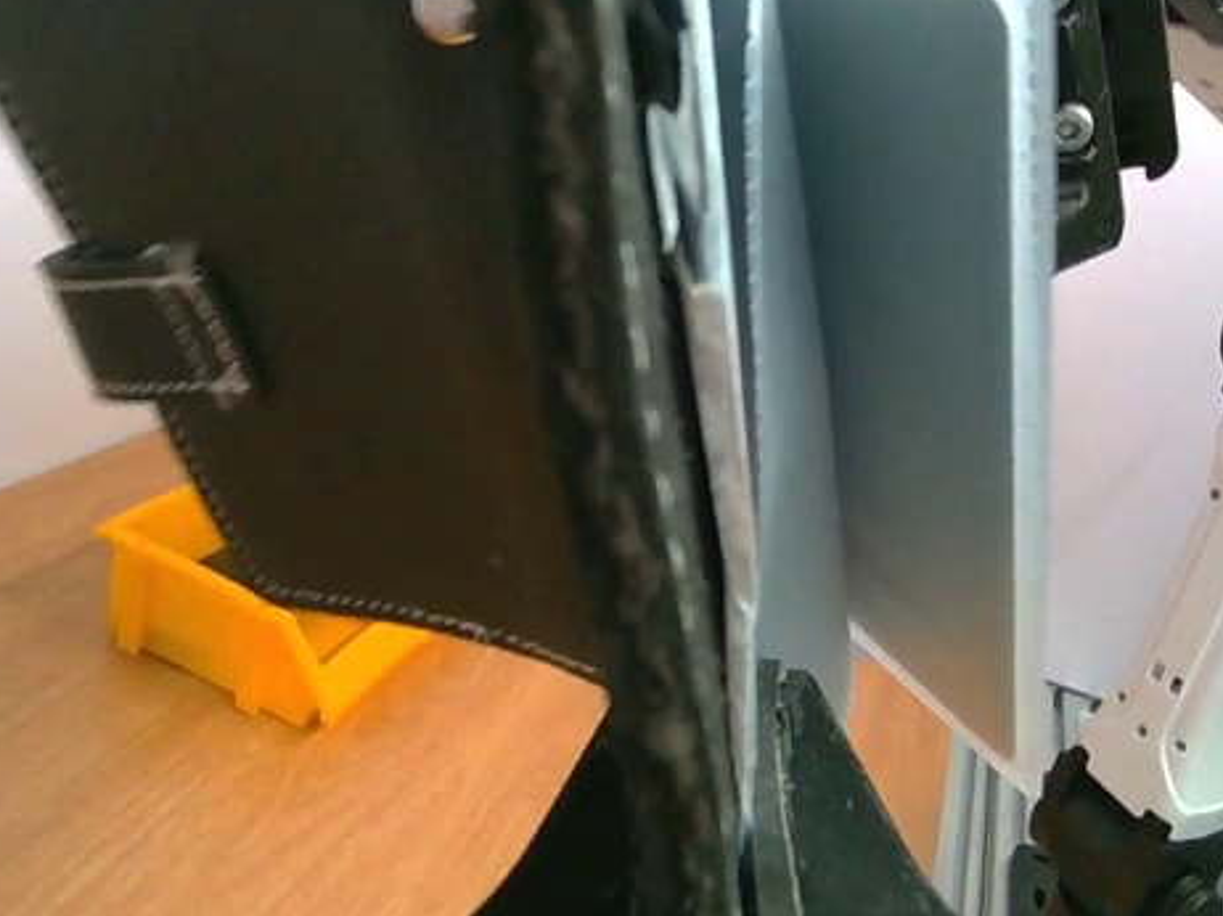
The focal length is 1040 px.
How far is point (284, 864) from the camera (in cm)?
51.6
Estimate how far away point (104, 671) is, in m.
0.608
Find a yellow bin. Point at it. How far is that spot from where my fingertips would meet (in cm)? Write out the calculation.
Where the fingertips would meet: at (718, 727), depth ≈ 9.5 cm
Yellow bin: at (300, 665), depth ≈ 57.8 cm
Ahead = object depth - fingertip depth = 57.8 - 9.5 = 48.3 cm
Right of the fingertips ≈ -23.1 cm
Down from the fingertips ≈ 13.7 cm
Total distance = sqrt(ahead^2 + right^2 + down^2) = sqrt(48.3^2 + (-23.1)^2 + 13.7^2) = 55.3 cm
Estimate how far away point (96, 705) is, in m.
0.580
